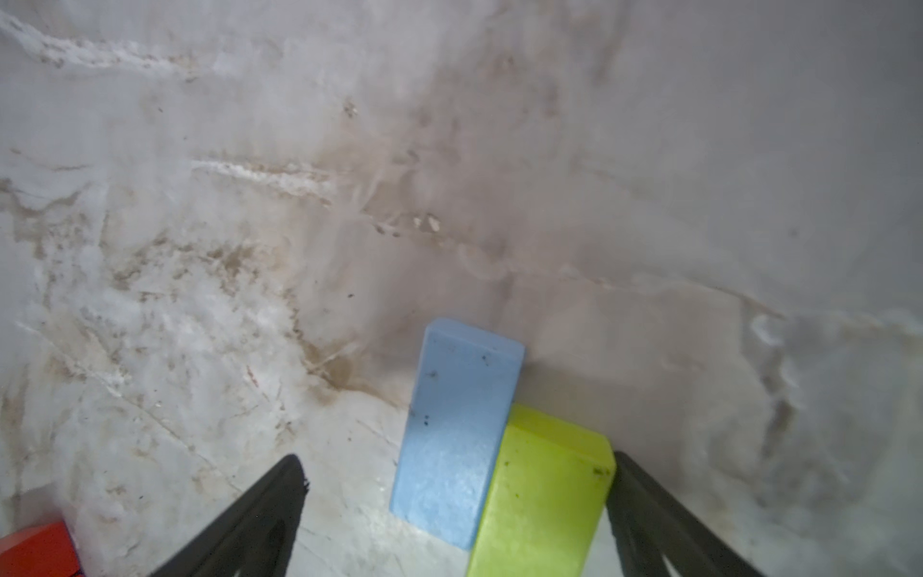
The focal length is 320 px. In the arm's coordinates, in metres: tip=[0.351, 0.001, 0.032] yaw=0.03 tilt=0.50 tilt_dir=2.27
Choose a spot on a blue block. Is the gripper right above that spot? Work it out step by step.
Blue block: pixel (469, 361)
Spot straight below the gripper: (451, 470)
Error right in the image ≈ 0.006 m
Error up in the image ≈ 0.031 m
Image right, in the arm's axes = (cos(yaw), sin(yaw)) = (cos(0.03), sin(0.03)) = (1.000, 0.030)
Image up, in the arm's axes = (-sin(yaw), cos(yaw)) = (-0.030, 1.000)
Move = error right * image right + error up * image up = 0.006 * (1.000, 0.030) + 0.031 * (-0.030, 1.000) = (0.005, 0.031) m
Goal = tip + move = (0.351, 0.001) + (0.005, 0.031) = (0.356, 0.032) m
Distance to move = sqrt(0.005^2 + 0.031^2) = 0.031 m
Lined up (within 0.02 m)? 0.031 >= 0.02, so no
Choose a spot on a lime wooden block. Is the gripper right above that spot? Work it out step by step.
Lime wooden block: pixel (555, 463)
Spot straight below the gripper: (451, 470)
Error right in the image ≈ 0.029 m
Error up in the image ≈ 0.007 m
Image right, in the arm's axes = (cos(yaw), sin(yaw)) = (cos(0.03), sin(0.03)) = (1.000, 0.030)
Image up, in the arm's axes = (-sin(yaw), cos(yaw)) = (-0.030, 1.000)
Move = error right * image right + error up * image up = 0.029 * (1.000, 0.030) + 0.007 * (-0.030, 1.000) = (0.029, 0.008) m
Goal = tip + move = (0.351, 0.001) + (0.029, 0.008) = (0.380, 0.009) m
Distance to move = sqrt(0.029^2 + 0.008^2) = 0.030 m
Lined up (within 0.02 m)? 0.030 >= 0.02, so no
